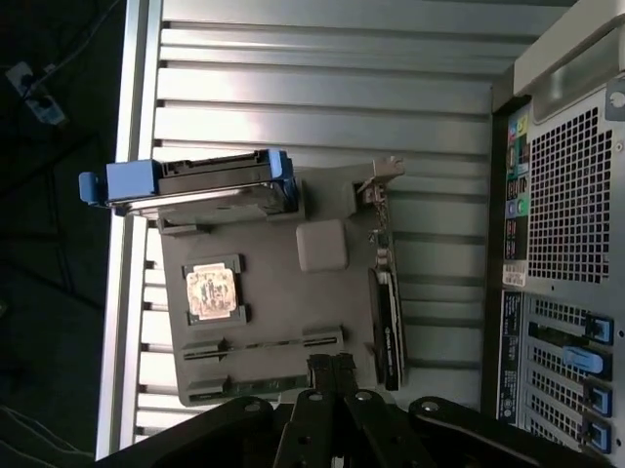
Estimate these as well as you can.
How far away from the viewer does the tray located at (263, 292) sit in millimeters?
361 millimetres
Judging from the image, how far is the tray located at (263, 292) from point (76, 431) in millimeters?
1257 millimetres
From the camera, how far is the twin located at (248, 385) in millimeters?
357 millimetres
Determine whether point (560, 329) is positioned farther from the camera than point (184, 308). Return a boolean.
false
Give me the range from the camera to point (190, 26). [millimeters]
381 millimetres
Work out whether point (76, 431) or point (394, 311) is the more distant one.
point (76, 431)
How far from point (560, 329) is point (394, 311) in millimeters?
131 millimetres
